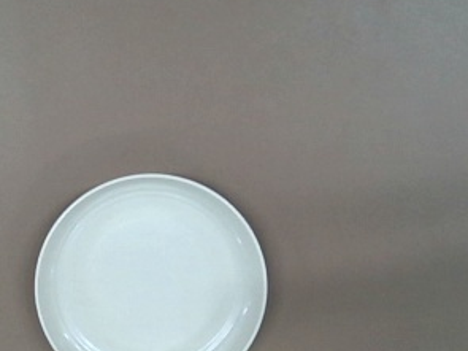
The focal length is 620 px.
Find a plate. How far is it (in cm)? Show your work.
Pixel: (151, 267)
Endpoints: (35, 287), (265, 287)
Size in pixels = 265 - 35 = 230 px
True size: about 19.7 cm
Depth = focal length * true size / size in pixels = 620 * 19.7 / 230 = 53.1 cm
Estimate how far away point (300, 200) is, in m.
0.536
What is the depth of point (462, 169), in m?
0.532
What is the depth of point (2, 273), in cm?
54.6
